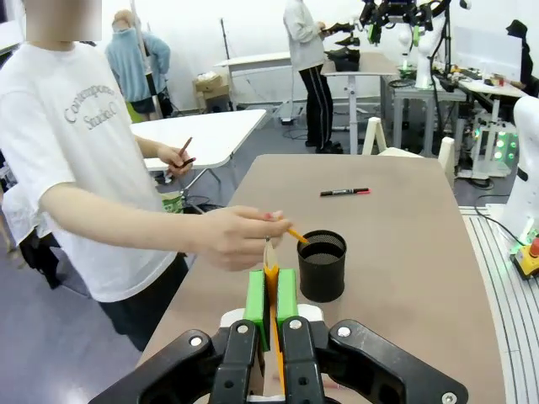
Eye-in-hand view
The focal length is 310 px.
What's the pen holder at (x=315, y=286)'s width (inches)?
roughly 2.9 in

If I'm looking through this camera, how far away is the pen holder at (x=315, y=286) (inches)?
roughly 19.6 in

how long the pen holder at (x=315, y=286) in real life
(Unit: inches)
roughly 5.0 in

